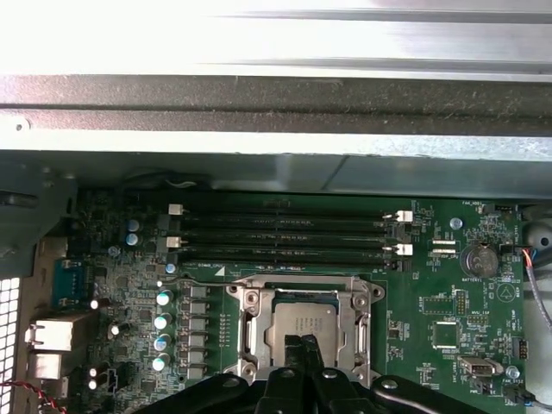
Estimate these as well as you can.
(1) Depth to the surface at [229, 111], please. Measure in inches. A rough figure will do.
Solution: Estimated at 3 in.
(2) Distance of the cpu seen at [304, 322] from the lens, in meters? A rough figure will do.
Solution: It's about 0.21 m away.
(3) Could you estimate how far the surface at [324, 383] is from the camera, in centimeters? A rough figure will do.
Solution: Its depth is about 10 cm.
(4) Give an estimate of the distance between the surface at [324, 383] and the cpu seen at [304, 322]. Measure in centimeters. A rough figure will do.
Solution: I'd say 11 cm.
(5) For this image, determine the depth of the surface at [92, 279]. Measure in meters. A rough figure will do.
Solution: Roughly 0.23 m from the viewpoint.
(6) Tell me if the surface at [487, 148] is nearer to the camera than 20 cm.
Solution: yes
